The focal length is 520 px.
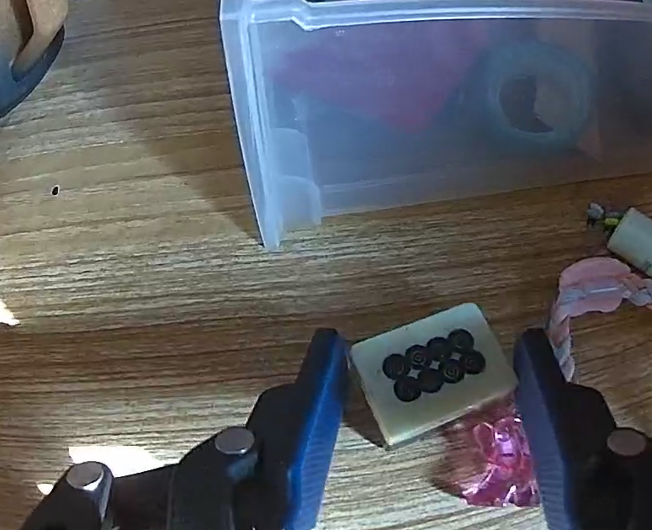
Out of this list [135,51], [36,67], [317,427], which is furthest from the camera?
[135,51]

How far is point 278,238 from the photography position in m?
0.148

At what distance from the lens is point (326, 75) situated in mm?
100

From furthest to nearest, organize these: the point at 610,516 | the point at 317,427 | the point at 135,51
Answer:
the point at 135,51 > the point at 317,427 > the point at 610,516

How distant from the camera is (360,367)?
0.374 ft

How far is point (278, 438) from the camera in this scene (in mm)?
86

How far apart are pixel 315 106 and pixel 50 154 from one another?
0.399ft

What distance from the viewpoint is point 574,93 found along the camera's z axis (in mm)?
116

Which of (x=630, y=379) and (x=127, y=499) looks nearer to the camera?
(x=127, y=499)

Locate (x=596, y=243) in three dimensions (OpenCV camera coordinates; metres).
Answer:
(0.086, -0.006, 0.148)

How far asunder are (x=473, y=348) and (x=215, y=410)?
6.6 cm

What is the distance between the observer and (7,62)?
16.4cm

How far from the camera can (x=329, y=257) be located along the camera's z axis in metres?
0.149

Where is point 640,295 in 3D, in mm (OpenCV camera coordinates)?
(84, 10, 121)

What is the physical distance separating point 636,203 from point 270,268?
12.5 cm

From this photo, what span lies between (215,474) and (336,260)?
0.271 feet

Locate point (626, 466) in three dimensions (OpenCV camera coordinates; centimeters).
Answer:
(4.5, 3.3, 6.7)

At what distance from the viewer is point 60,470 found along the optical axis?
11.8 centimetres

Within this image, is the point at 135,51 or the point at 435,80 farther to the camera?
the point at 135,51

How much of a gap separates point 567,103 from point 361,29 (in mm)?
64

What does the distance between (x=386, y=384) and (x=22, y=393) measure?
0.344 ft

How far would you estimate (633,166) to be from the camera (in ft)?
0.510
